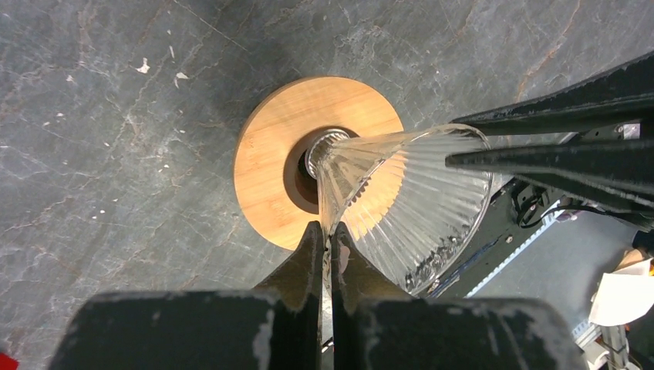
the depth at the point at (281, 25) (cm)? 26.2
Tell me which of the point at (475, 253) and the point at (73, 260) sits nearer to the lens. point at (73, 260)
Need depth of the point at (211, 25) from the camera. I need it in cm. 24.4
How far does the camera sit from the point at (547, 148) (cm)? 11.5
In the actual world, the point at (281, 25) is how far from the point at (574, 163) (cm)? 22.8
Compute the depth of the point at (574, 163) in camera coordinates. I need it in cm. 10.9
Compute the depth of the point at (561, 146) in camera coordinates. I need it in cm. 11.2
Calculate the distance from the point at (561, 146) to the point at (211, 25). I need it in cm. 23.7
